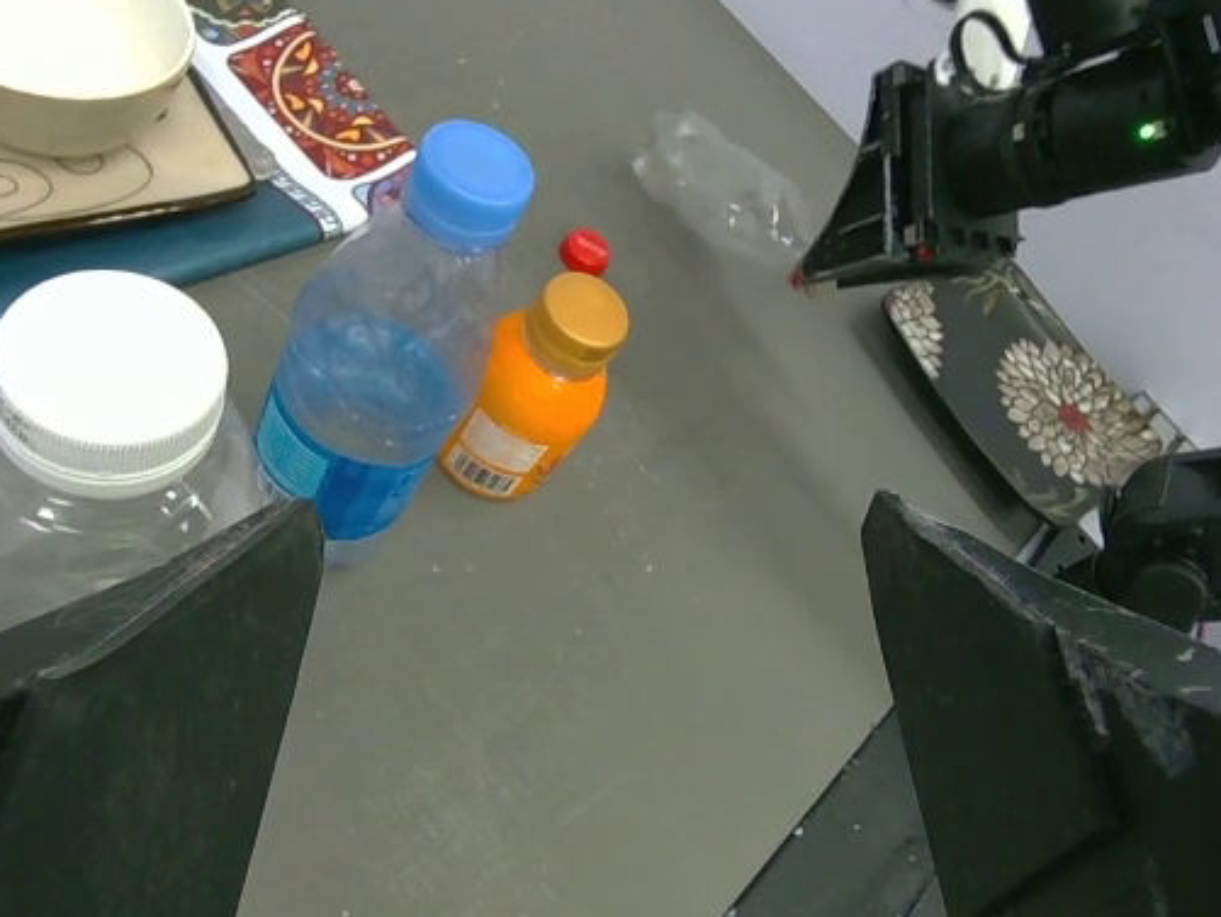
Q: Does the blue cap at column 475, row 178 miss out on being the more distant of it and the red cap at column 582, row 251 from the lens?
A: Yes.
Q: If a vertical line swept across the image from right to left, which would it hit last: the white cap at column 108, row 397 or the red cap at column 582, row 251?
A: The white cap.
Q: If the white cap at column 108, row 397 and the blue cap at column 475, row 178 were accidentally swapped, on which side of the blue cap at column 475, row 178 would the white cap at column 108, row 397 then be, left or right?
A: Right.
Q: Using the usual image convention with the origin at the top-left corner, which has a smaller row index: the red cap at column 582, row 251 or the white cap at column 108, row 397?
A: The red cap.
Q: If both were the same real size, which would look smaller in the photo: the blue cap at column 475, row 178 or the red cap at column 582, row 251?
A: The red cap.
